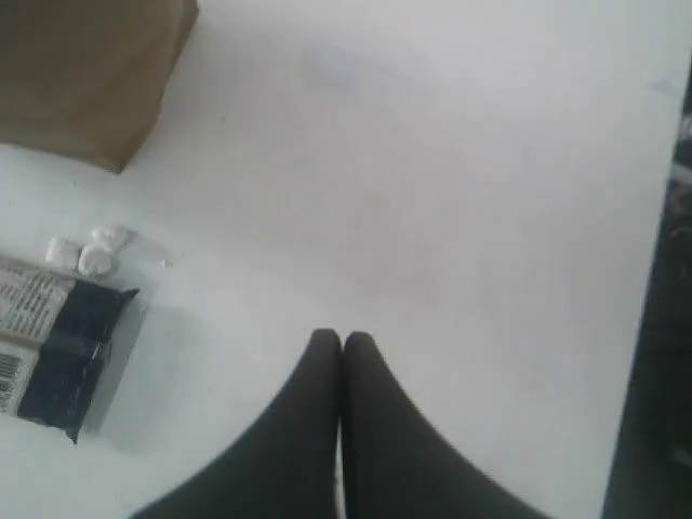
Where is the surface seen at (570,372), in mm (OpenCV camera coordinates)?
(183, 109, 435)

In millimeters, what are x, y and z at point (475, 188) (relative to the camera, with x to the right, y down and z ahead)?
(108, -41, 443)

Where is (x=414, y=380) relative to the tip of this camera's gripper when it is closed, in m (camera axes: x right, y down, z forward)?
(0.053, 0.075, 0.282)

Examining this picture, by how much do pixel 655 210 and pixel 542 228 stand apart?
0.389 ft

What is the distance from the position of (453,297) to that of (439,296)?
1.2cm

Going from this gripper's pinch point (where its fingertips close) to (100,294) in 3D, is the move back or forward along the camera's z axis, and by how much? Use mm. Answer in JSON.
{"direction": "forward", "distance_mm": 213}

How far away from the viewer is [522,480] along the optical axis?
1.344 feet

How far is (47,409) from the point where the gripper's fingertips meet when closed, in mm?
263

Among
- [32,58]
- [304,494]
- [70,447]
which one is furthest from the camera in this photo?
[70,447]

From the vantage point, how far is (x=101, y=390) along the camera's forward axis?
0.348m

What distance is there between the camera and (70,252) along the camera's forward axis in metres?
0.340

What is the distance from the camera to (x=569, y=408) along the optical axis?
1.408 ft

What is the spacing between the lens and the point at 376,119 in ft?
1.421

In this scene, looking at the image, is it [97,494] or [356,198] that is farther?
[356,198]

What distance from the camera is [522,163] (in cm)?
45.9

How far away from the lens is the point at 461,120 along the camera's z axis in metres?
0.452

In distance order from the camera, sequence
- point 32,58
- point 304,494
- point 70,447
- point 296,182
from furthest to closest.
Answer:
point 296,182
point 70,447
point 32,58
point 304,494

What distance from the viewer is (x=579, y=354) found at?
440 millimetres

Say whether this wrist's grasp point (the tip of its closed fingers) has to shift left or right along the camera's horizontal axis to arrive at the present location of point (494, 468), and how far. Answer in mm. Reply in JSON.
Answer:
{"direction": "right", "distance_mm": 114}

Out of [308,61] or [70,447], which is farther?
[308,61]

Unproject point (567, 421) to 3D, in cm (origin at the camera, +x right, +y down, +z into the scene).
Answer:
(17.7, 14.6, 42.7)

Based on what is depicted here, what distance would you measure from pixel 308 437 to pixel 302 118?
1.189 feet

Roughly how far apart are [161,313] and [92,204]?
0.284ft

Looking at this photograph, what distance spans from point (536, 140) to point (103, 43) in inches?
13.77

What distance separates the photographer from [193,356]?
1.200ft

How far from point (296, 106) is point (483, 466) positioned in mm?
310

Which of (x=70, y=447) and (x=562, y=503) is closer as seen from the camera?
(x=70, y=447)
